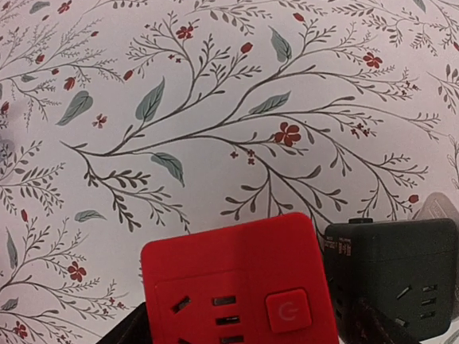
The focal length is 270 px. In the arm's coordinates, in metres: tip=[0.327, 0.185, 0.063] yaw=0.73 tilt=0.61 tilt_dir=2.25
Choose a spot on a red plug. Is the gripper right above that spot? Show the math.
Red plug: at (238, 295)
Where the gripper would land: (252, 317)
Gap right in the picture: about -0.005 m
Gap up in the picture: about 0.014 m
Picture right, in the arm's axes = (cos(yaw), sin(yaw)) = (cos(0.73), sin(0.73)) = (0.745, 0.667)
Picture up, in the arm's axes = (-sin(yaw), cos(yaw)) = (-0.667, 0.745)
Move = gap right * picture right + gap up * picture up = -0.005 * (0.745, 0.667) + 0.014 * (-0.667, 0.745) = (-0.013, 0.007) m
New position = tip + move = (0.327, 0.185) + (-0.013, 0.007) = (0.314, 0.192) m
Distance to move = sqrt((-0.013)^2 + 0.007^2) = 0.015 m
Lined up (within 0.02 m)? 0.015 < 0.02, so yes
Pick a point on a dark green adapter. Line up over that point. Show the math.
Dark green adapter: at (397, 265)
Where the gripper would land: (252, 317)
Gap right in the picture: about 0.059 m
Gap up in the picture: about 0.015 m
Picture right, in the arm's axes = (cos(yaw), sin(yaw)) = (cos(0.73), sin(0.73)) = (0.745, 0.667)
Picture up, in the arm's axes = (-sin(yaw), cos(yaw)) = (-0.667, 0.745)
Move = gap right * picture right + gap up * picture up = 0.059 * (0.745, 0.667) + 0.015 * (-0.667, 0.745) = (0.034, 0.051) m
New position = tip + move = (0.327, 0.185) + (0.034, 0.051) = (0.361, 0.236) m
Distance to move = sqrt(0.034^2 + 0.051^2) = 0.061 m
Lined up to begin with (within 0.02 m)? 0.061 >= 0.02, so no
